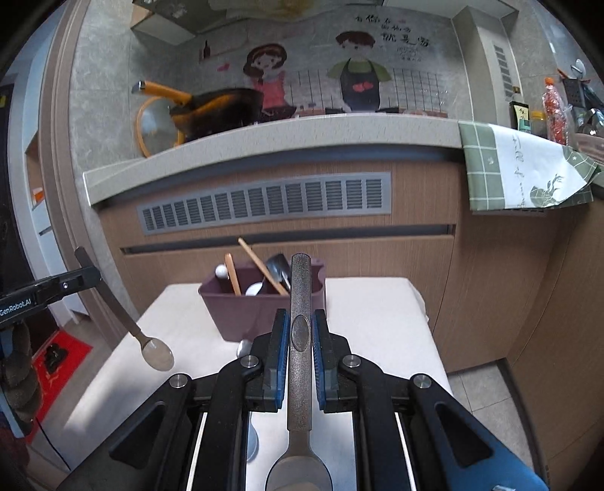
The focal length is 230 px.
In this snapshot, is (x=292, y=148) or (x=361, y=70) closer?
(x=292, y=148)

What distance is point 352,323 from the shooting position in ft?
1.23

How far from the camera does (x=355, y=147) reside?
376mm

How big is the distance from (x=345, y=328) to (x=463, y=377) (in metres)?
0.71

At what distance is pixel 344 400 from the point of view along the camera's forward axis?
67 millimetres

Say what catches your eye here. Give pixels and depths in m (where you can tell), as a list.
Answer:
- grey vent [264,206]: 0.446 m
- green checked cloth [521,170]
- maroon utensil bin [227,314]: 0.331 m

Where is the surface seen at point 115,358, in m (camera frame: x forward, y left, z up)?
(0.317, 0.365, -0.201)

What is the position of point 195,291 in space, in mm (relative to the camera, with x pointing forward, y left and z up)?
(519, 254, -85)

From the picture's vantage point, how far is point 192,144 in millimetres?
380

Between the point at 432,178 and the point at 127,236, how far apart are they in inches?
30.10

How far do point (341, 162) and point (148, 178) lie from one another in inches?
16.26

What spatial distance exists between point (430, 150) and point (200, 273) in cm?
58.1

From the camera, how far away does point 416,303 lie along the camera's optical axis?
1.282ft

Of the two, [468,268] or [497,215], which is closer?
[497,215]

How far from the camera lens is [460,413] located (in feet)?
0.15

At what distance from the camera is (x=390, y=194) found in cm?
40.4

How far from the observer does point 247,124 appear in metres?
0.63

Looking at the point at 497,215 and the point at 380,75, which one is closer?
the point at 497,215
